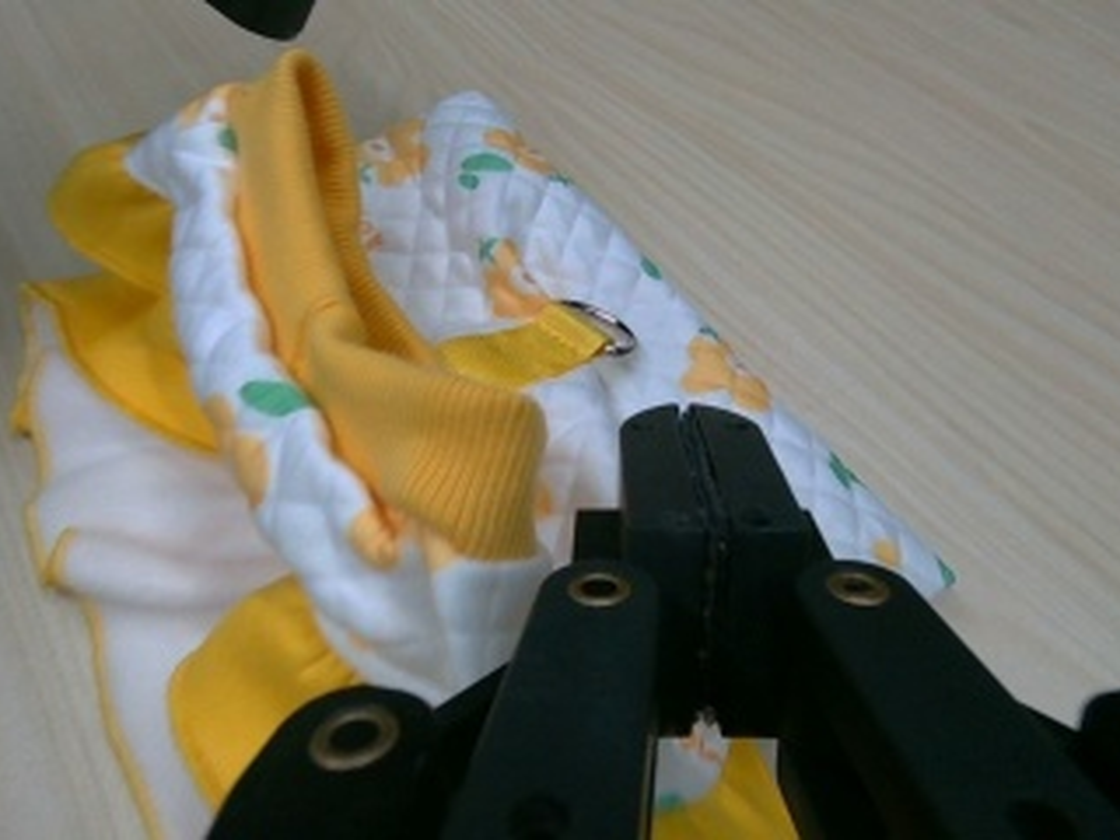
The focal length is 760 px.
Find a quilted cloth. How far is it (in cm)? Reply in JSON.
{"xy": [313, 484], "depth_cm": 9.6}
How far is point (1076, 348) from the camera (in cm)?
22.9
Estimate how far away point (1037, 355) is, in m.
0.228
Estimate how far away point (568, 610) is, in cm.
6.6
